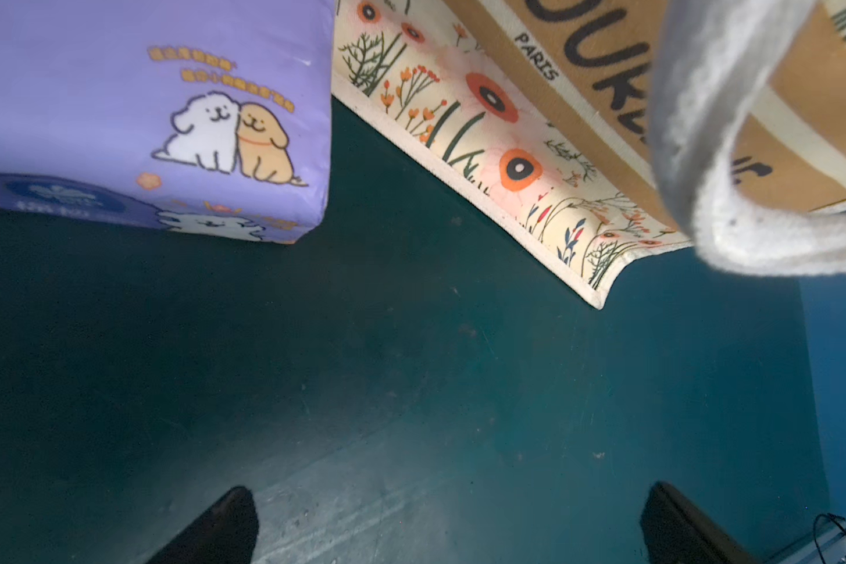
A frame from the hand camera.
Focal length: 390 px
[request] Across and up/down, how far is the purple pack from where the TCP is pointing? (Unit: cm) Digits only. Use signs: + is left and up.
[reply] (8.5, 9.0)
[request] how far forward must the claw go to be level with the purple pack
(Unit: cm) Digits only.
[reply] 4.9
